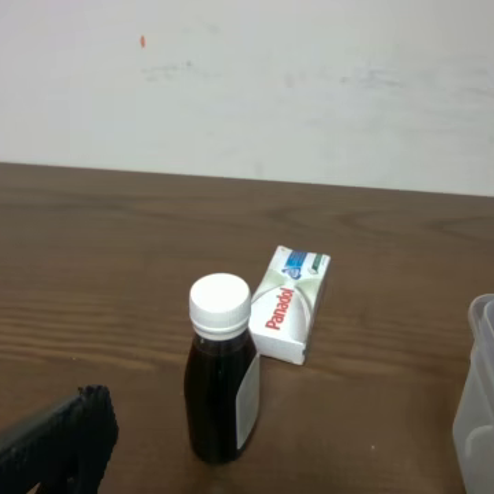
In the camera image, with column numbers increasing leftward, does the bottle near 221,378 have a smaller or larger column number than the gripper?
larger
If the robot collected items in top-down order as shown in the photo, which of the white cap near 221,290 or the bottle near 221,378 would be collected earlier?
the white cap
